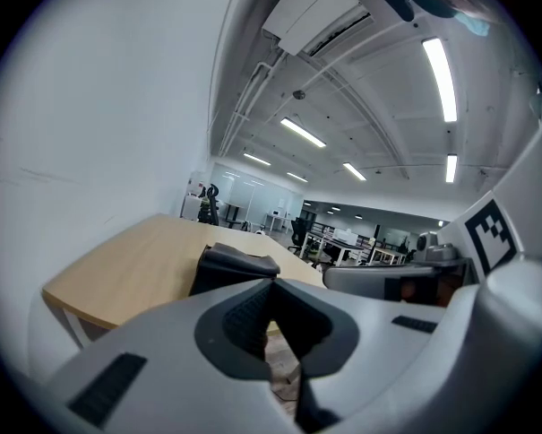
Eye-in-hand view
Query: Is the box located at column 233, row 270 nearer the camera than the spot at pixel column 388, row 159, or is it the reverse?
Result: the box located at column 233, row 270
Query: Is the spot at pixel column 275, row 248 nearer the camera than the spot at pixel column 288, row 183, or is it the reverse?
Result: the spot at pixel column 275, row 248
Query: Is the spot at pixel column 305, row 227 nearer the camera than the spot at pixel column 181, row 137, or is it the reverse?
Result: the spot at pixel column 181, row 137
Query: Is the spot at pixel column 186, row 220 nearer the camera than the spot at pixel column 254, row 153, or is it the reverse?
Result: the spot at pixel column 186, row 220
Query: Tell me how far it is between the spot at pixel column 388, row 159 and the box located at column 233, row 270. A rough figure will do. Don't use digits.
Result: five hundred twenty-one centimetres
